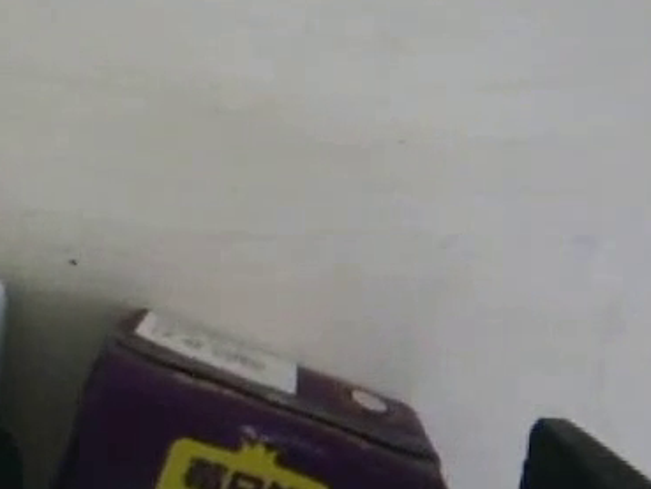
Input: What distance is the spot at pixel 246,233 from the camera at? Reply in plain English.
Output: The z-distance from the camera to the spot at pixel 246,233 is 140 mm.
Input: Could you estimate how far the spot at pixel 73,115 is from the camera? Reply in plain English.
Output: The estimated depth of the spot at pixel 73,115 from the camera is 137 mm.
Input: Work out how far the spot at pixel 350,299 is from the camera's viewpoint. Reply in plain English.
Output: The camera sees the spot at pixel 350,299 at a depth of 142 mm.
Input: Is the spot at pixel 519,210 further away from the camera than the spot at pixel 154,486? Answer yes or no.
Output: Yes.
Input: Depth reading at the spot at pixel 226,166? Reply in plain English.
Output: The spot at pixel 226,166 has a depth from the camera of 139 mm.
